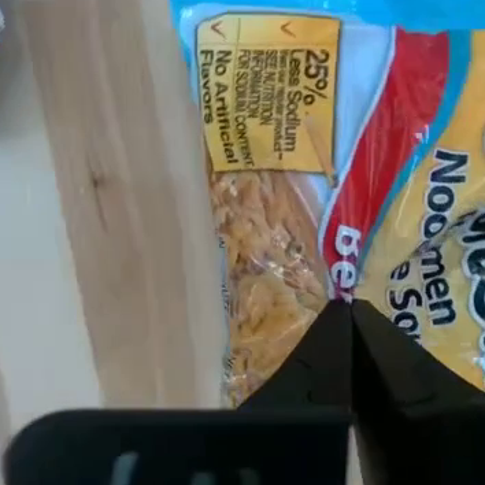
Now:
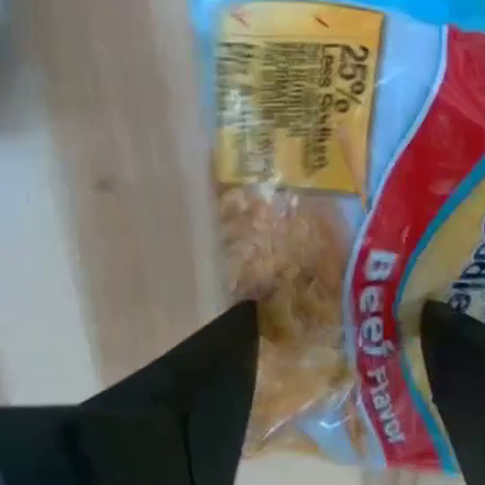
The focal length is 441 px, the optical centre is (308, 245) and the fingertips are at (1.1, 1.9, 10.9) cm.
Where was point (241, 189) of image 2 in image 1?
[231, 176]
